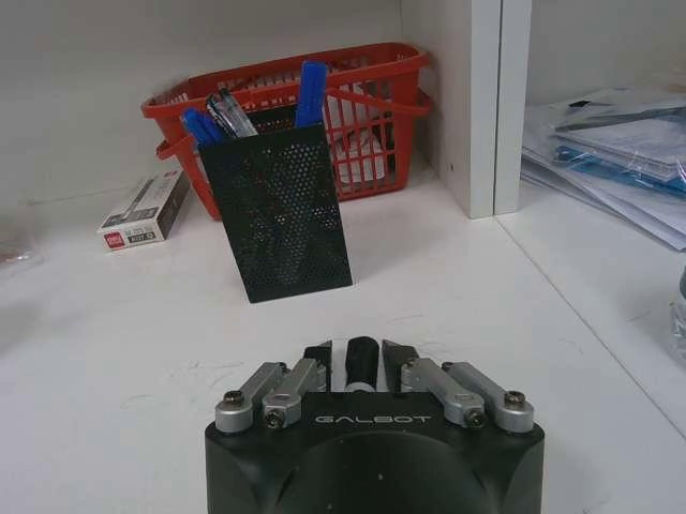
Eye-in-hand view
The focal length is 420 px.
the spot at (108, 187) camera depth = 0.512 m
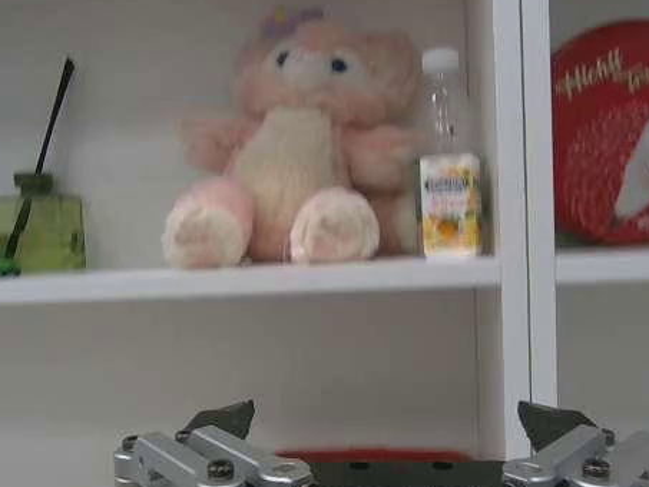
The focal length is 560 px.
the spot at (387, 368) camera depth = 0.615 m
